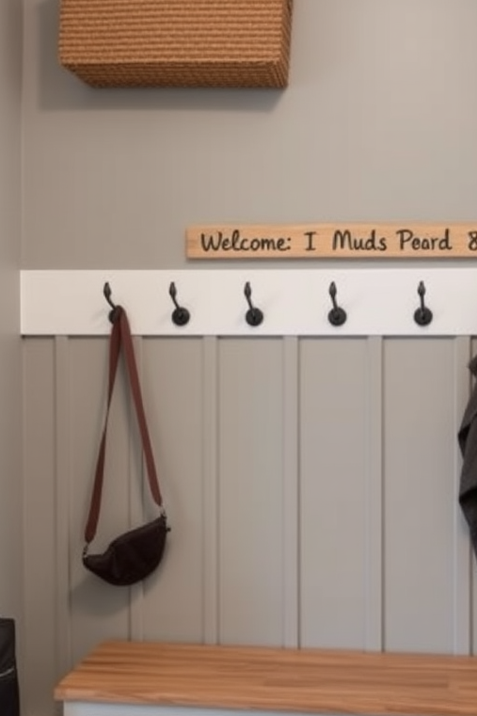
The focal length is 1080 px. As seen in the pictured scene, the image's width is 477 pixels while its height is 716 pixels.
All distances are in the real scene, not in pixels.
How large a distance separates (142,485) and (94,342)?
0.40 m

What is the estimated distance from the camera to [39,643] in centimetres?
294

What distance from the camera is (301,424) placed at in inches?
111

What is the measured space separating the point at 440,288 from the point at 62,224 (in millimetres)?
1016

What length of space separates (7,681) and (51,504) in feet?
2.37

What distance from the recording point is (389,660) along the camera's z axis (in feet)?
8.84

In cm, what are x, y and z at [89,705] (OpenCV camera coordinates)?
(-34, 81, 250)

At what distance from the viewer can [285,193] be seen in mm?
2827

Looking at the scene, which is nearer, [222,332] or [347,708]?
[347,708]

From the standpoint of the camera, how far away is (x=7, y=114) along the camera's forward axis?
2.84 m

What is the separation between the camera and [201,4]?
8.66ft

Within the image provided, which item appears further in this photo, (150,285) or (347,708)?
(150,285)

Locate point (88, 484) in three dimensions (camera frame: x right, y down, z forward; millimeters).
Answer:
(-401, 339, 2916)

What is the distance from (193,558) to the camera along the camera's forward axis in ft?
9.39

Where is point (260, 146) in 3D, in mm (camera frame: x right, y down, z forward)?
(57, -550, 2841)

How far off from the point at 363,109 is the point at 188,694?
1.51 metres

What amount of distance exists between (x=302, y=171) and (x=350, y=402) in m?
0.61

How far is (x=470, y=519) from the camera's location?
2.67m

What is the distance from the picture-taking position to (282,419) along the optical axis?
2.82m

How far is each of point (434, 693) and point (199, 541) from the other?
74 centimetres

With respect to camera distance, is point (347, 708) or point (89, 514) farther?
point (89, 514)
